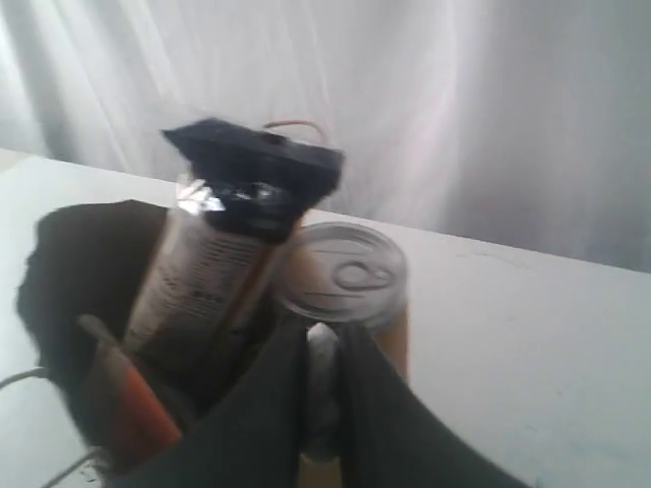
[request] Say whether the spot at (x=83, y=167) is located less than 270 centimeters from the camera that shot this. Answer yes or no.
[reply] Yes
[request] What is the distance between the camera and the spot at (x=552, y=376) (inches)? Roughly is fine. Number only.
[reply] 20
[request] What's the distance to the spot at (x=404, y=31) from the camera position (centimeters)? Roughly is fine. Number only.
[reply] 68
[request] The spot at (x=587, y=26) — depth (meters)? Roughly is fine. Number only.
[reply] 0.56
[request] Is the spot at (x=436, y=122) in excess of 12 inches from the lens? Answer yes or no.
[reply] Yes
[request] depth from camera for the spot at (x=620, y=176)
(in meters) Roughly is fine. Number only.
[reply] 0.64
